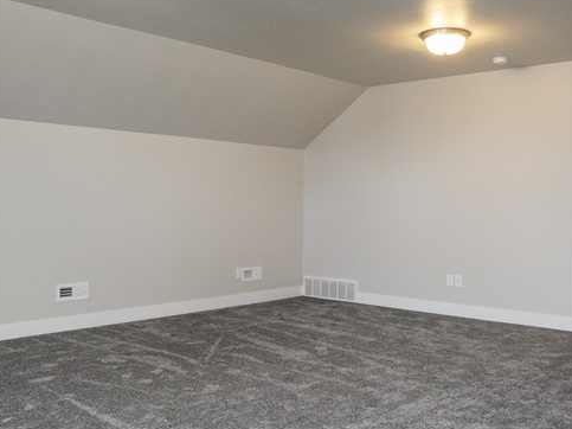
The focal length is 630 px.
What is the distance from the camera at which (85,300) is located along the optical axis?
19.6 feet

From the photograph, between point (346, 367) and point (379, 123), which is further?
point (379, 123)

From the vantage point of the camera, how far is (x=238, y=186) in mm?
7136

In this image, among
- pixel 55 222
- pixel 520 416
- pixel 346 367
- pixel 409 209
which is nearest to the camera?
pixel 520 416

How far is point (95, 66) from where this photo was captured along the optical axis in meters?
5.21

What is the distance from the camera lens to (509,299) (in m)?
6.02

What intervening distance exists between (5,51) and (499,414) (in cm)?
418

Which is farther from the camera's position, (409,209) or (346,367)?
(409,209)

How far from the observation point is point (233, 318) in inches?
251

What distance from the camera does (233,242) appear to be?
23.3ft

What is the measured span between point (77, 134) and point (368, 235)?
10.8ft

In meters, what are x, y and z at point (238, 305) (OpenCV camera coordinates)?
(-0.51, 1.01, 7.11)

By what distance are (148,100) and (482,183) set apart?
3.34 meters

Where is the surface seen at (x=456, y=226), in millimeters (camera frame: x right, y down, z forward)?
(1782, 126, 6420)

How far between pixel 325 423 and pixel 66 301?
332 cm

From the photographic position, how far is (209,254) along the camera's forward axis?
687 cm

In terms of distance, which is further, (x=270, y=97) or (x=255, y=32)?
(x=270, y=97)

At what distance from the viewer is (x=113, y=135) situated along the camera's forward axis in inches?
240

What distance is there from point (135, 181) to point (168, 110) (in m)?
0.78

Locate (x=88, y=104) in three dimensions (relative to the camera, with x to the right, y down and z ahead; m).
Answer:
(-1.72, -0.96, 5.61)

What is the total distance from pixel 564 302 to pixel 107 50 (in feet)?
15.0

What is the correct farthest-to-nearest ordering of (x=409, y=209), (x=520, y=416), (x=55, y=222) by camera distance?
(x=409, y=209) → (x=55, y=222) → (x=520, y=416)

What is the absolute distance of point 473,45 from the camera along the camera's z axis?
5132 millimetres
